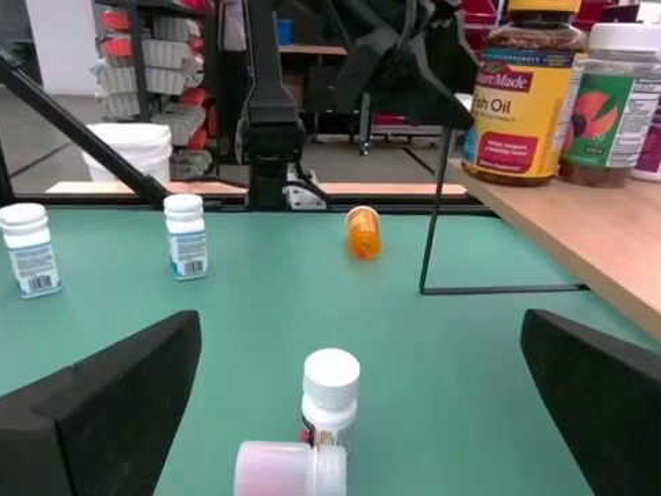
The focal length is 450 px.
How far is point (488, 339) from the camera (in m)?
0.410
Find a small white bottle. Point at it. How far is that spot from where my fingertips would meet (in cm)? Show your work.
Where the fingertips would meet: pixel (360, 326), depth ≈ 10.9 cm
Small white bottle: pixel (332, 369), depth ≈ 26.7 cm
Forward = object depth - fingertip depth = 26.7 - 10.9 = 15.8 cm
Right of the fingertips ≈ -0.1 cm
Down from the fingertips ≈ 5.3 cm
Distance = sqrt(forward^2 + right^2 + down^2) = sqrt(15.8^2 + (-0.1)^2 + 5.3^2) = 16.7 cm
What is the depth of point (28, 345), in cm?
37.5
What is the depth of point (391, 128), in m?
3.939
